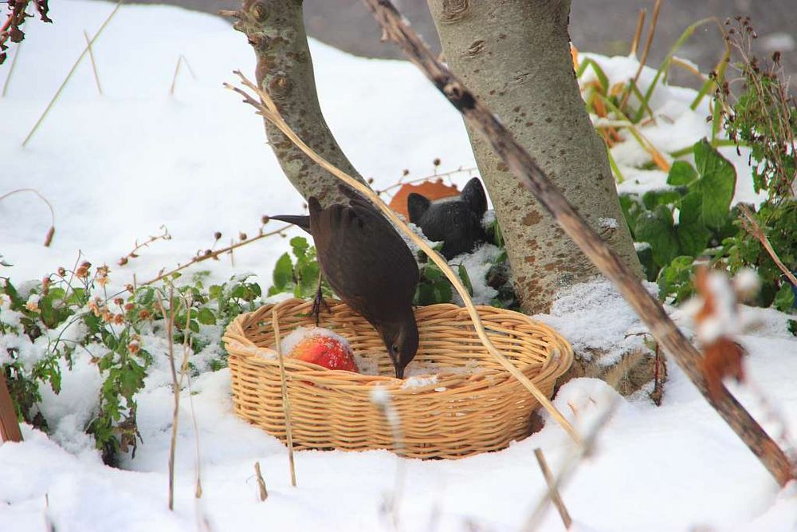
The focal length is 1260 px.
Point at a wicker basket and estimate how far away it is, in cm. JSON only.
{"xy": [418, 404], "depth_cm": 119.3}
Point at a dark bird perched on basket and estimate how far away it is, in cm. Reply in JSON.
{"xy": [366, 269], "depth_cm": 131.4}
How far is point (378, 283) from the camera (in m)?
1.31
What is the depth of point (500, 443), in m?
1.24
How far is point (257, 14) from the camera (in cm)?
144.3
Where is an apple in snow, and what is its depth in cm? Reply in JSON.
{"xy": [319, 348], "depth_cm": 130.3}
